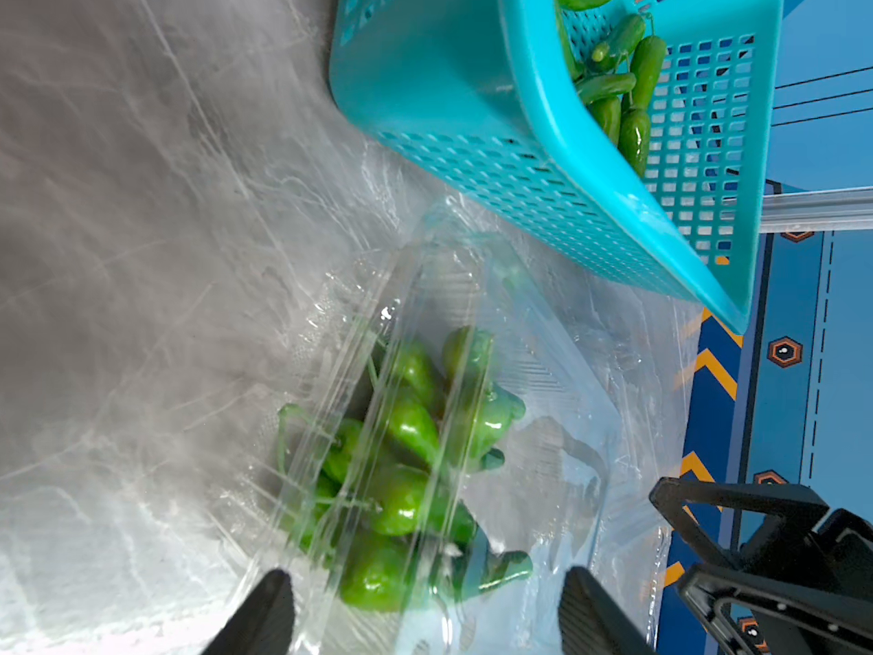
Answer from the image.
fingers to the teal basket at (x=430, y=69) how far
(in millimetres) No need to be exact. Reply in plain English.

roughly 116 millimeters

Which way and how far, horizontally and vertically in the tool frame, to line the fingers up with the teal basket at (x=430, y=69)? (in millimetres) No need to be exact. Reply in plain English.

You'd move 1 millimeter left and 91 millimeters up.

